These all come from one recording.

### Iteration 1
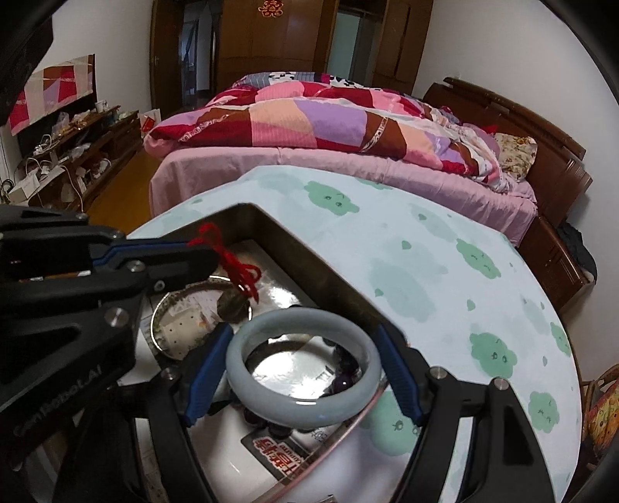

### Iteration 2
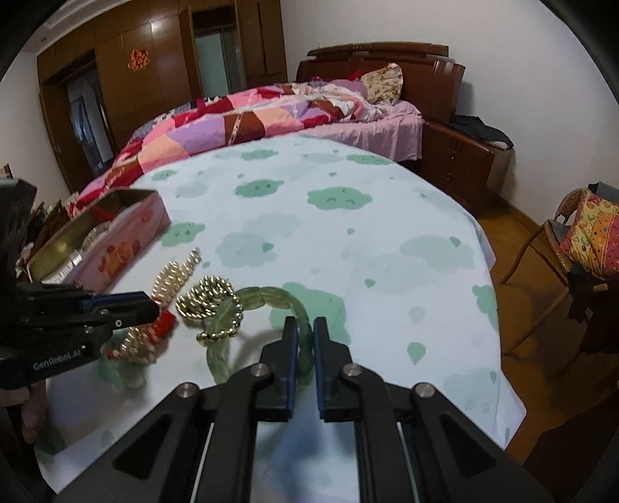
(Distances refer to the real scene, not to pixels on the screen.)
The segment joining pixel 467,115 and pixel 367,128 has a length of 0.89 metres.
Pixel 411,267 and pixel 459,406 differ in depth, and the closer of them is pixel 459,406.
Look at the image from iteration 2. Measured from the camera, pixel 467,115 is 1.12 metres away.
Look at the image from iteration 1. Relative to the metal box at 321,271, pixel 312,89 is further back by 0.68 metres.
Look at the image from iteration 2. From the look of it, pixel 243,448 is 0.05 metres from the camera.
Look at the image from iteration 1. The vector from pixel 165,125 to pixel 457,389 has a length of 0.92 metres.
